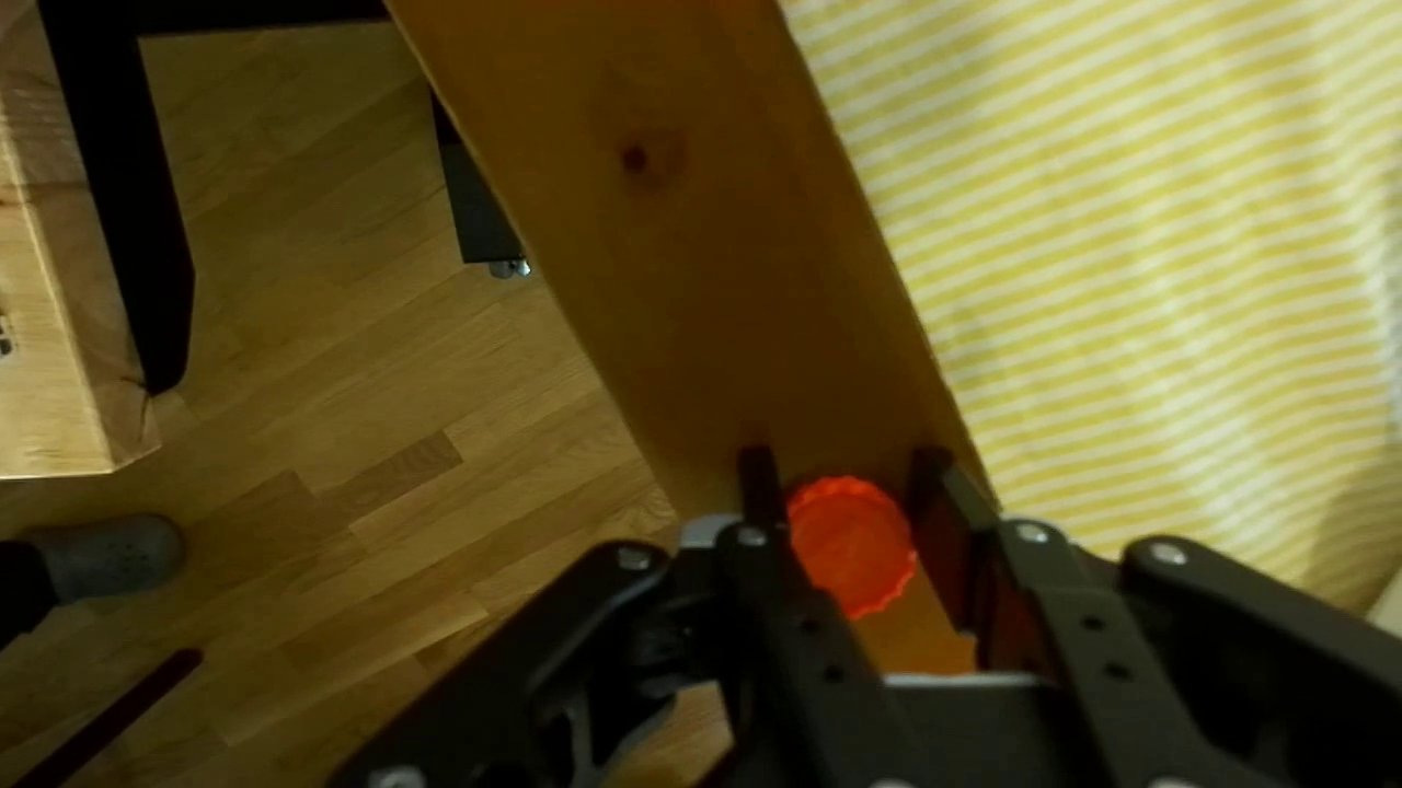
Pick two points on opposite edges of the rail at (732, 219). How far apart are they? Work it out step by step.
True span ≈ 6.3 cm
Edge pixels: (565, 314), (846, 155)
Span in the image = √((846 − 565)² + (314 − 155)²) = 323 px
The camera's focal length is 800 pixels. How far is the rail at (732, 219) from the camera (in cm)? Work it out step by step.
Depth = focal length × true span ÷ span in the image = 800 × 6.3 ÷ 323 = 15.6 cm
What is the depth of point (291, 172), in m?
1.010
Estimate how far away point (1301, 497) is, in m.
0.279
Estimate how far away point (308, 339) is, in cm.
107.8
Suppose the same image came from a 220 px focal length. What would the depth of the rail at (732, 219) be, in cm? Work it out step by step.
Depth = focal length × true span ÷ span in the image = 220 × 6.3 ÷ 323 = 4.3 cm
